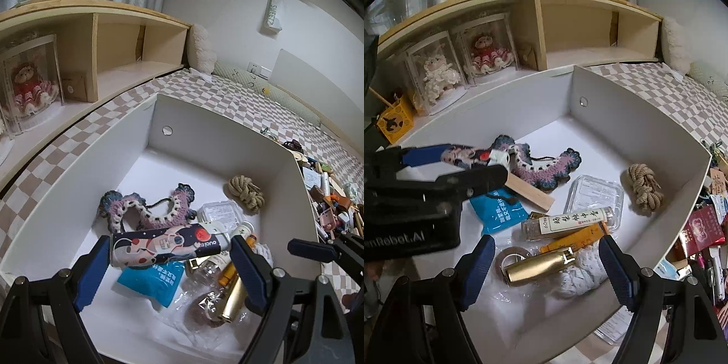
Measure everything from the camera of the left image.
In terms of distance from the camera, does the white box at <216, 132> exceed the blue packet at <151, 280>?
(A) No
(B) Yes
Answer: (B)
In terms of distance from the camera, does the space-print tube at <169, 247> exceed the point at <243, 75>?
(A) No
(B) Yes
Answer: (A)
In terms of distance from the camera, does the point at <25, 147> exceed the point at <220, 269>?
(A) Yes
(B) No
Answer: (A)
